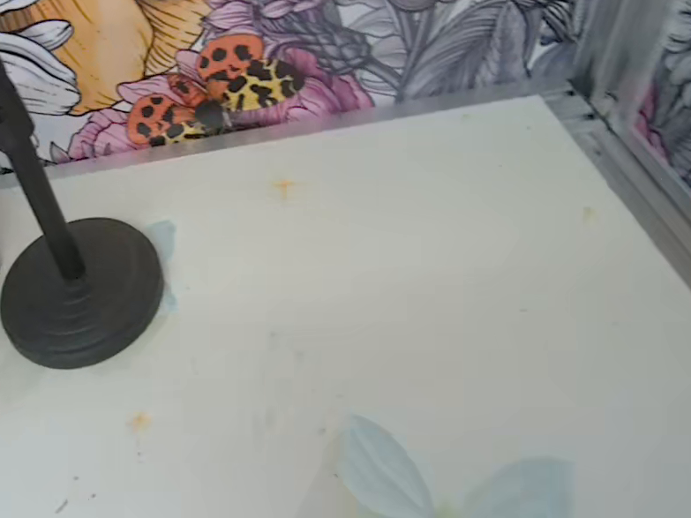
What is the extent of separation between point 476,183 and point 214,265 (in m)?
0.188

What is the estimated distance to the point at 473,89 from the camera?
0.546m

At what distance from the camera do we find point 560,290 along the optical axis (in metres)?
0.397

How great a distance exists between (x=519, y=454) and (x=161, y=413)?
0.183 metres

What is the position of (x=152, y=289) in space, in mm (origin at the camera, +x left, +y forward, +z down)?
(125, 370, 20)

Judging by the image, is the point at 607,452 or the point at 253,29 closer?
the point at 607,452

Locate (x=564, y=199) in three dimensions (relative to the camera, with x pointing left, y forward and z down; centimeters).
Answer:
(-13.1, 44.2, -3.7)

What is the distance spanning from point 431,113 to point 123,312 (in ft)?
0.926

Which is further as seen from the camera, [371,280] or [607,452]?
[371,280]

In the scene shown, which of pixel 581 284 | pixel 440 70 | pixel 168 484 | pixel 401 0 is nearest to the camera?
pixel 168 484

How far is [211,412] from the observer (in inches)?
13.10

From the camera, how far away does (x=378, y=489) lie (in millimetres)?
316

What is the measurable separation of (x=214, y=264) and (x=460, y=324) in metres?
0.154

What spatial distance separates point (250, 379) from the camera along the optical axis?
34.7cm

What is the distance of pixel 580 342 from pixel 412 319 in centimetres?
8.4

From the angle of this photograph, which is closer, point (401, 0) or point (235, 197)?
point (235, 197)

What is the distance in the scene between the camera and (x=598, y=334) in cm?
38.0

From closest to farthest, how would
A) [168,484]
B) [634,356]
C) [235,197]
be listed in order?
[168,484] → [634,356] → [235,197]

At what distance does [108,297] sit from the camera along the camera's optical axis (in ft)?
1.169

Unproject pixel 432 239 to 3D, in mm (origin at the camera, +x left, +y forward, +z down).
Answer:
(-50, 419, -12)

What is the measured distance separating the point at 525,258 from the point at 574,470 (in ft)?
0.407

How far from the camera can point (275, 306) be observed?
0.381 m

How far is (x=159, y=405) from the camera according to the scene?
0.332m
